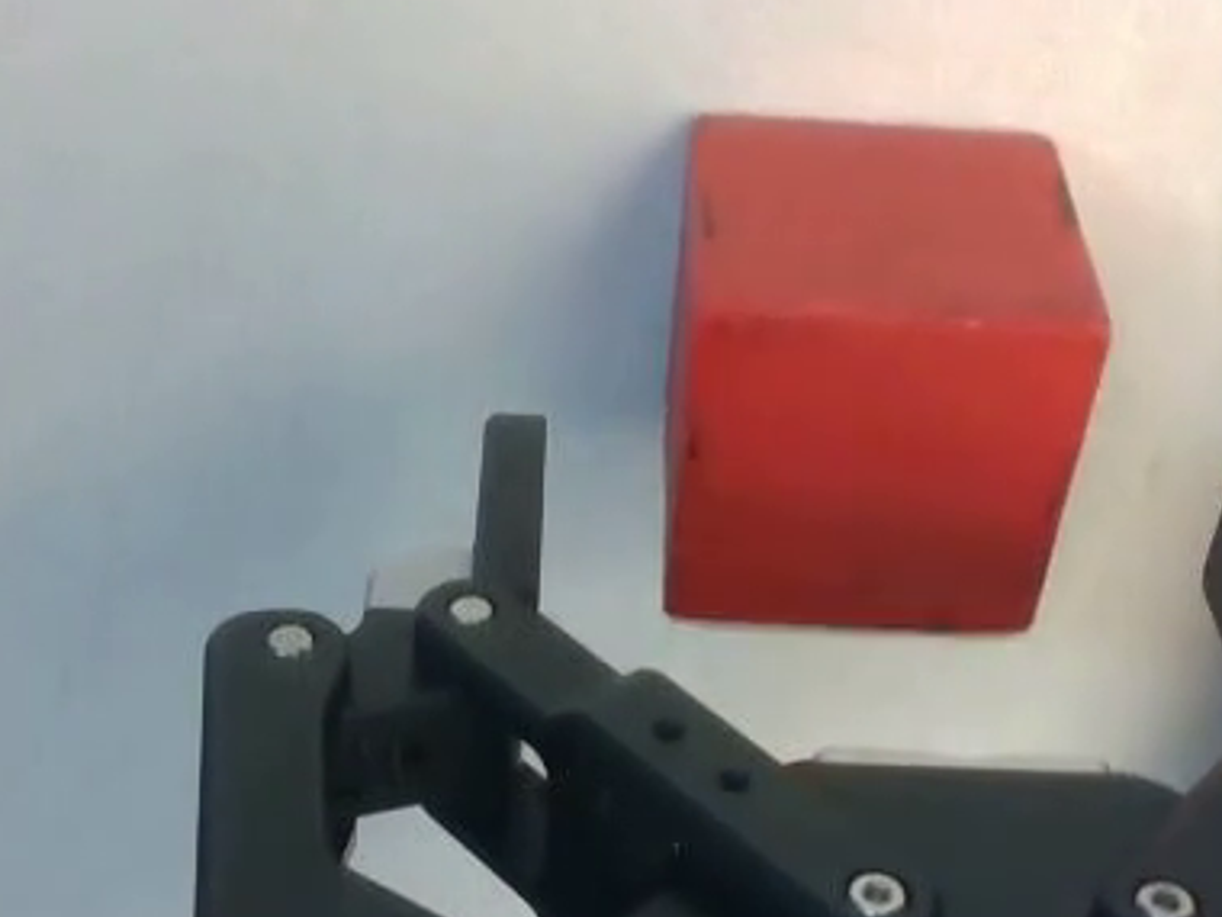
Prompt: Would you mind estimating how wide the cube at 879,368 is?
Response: approx. 5.1 cm

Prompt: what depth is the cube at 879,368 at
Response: approx. 23.2 cm

